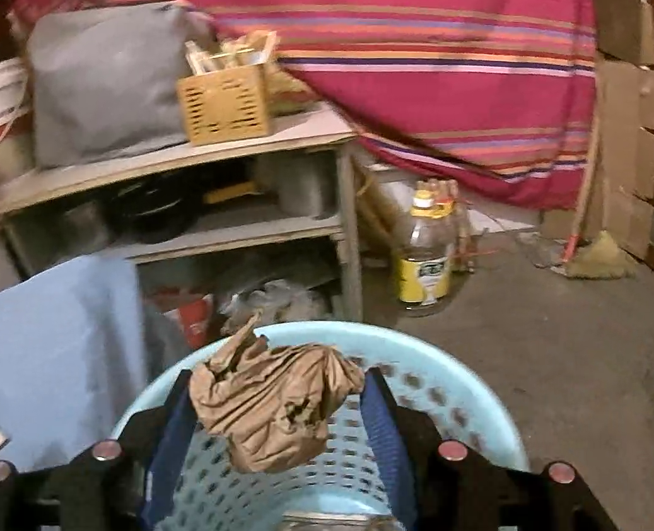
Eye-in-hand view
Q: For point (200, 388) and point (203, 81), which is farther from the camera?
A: Point (203, 81)
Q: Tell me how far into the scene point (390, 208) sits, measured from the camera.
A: ~107.0 cm
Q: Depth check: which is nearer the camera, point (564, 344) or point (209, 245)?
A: Point (209, 245)
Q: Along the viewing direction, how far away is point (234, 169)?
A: ~85.4 cm
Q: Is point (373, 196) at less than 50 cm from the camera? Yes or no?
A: No
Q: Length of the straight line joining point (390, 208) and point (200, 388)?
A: ~100.8 cm
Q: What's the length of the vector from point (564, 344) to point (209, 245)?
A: ~92.6 cm
